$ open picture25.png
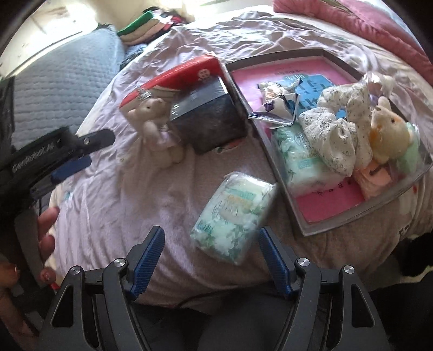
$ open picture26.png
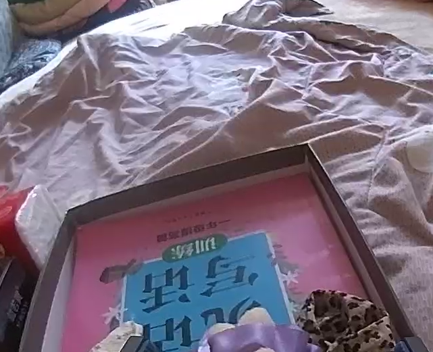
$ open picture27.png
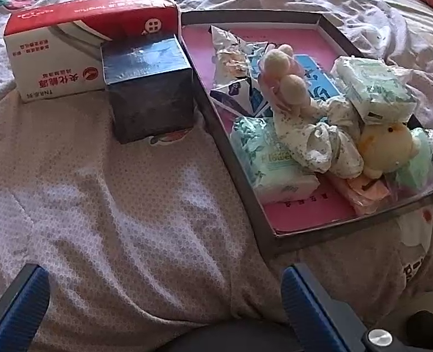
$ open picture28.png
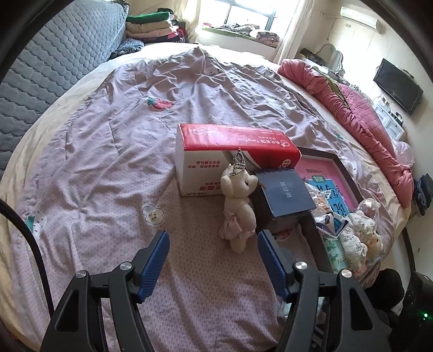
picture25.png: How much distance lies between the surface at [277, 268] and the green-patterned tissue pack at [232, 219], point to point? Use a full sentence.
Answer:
A straight line from the surface at [277, 268] to the green-patterned tissue pack at [232, 219] would be 6.1 centimetres long.
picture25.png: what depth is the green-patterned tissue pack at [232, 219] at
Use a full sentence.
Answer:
Along the camera's viewing axis, the green-patterned tissue pack at [232, 219] is 13.1 centimetres out.
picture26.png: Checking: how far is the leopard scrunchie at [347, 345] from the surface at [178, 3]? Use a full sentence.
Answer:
The real-world distance between the leopard scrunchie at [347, 345] and the surface at [178, 3] is approximately 164.8 centimetres.
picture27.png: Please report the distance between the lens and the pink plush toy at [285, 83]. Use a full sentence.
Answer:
The range from the camera to the pink plush toy at [285, 83] is 25.4 centimetres.
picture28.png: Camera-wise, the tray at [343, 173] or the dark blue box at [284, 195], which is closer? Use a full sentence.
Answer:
Of the tray at [343, 173] and the dark blue box at [284, 195], the lower depth value goes to the dark blue box.
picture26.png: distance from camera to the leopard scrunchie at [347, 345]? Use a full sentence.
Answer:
The photo places the leopard scrunchie at [347, 345] at a depth of 17.3 centimetres.
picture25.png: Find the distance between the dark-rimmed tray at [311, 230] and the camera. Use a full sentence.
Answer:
The estimated depth of the dark-rimmed tray at [311, 230] from the camera is 10.6 centimetres.
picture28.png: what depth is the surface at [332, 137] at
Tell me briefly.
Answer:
The surface at [332, 137] is at a depth of 47.8 centimetres.
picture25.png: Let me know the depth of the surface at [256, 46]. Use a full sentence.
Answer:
Along the camera's viewing axis, the surface at [256, 46] is 31.5 centimetres out.
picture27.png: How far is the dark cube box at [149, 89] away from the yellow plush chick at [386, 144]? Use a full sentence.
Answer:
distance from the dark cube box at [149, 89] to the yellow plush chick at [386, 144] is roughly 20.3 centimetres
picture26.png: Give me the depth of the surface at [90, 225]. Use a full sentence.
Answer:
The surface at [90, 225] has a depth from the camera of 36.4 centimetres.
